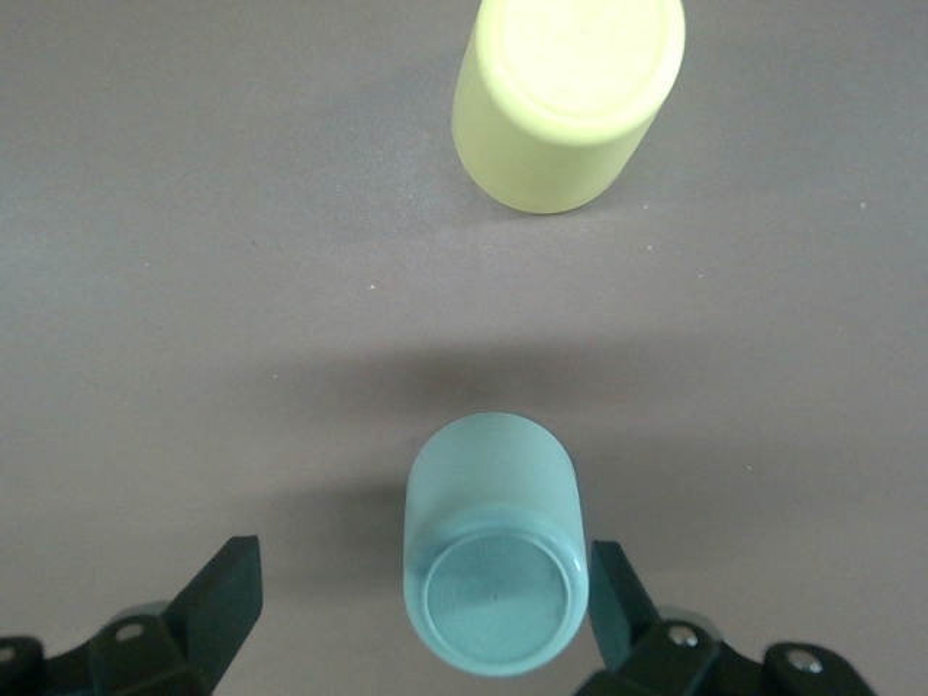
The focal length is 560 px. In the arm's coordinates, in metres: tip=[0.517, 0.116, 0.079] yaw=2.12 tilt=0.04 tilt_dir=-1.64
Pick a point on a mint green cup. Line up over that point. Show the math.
Mint green cup: pixel (495, 550)
Going straight down, the gripper lands at: (430, 554)
Offset right in the picture ≈ 0.020 m
Offset up in the picture ≈ 0.003 m
Picture right, in the arm's axes = (cos(yaw), sin(yaw)) = (cos(2.12), sin(2.12)) = (-0.522, 0.853)
Picture up, in the arm's axes = (-sin(yaw), cos(yaw)) = (-0.853, -0.522)
Move = offset right × picture right + offset up × picture up = 0.020 × (-0.522, 0.853) + 0.003 × (-0.853, -0.522) = (-0.013, 0.015) m
Target = tip + move = (0.517, 0.116) + (-0.013, 0.015) = (0.504, 0.131) m
Distance to move = √((-0.013)² + 0.015²) = 0.01985 m
Lined up already (within 0.02 m)? 0.01985 < 0.02, so yes
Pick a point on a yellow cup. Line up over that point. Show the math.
Yellow cup: pixel (566, 80)
Going straight down, the gripper lands at: (430, 554)
Offset right in the picture ≈ 0.039 m
Offset up in the picture ≈ 0.132 m
Picture right, in the arm's axes = (cos(yaw), sin(yaw)) = (cos(2.12), sin(2.12)) = (-0.522, 0.853)
Picture up, in the arm's axes = (-sin(yaw), cos(yaw)) = (-0.853, -0.522)
Move = offset right × picture right + offset up × picture up = 0.039 × (-0.522, 0.853) + 0.132 × (-0.853, -0.522) = (-0.133, -0.036) m
Target = tip + move = (0.517, 0.116) + (-0.133, -0.036) = (0.384, 0.080) m
Distance to move = √((-0.133)² + (-0.036)²) = 0.138 m
Lined up already (within 0.02 m)? 0.138 ≥ 0.02, so no
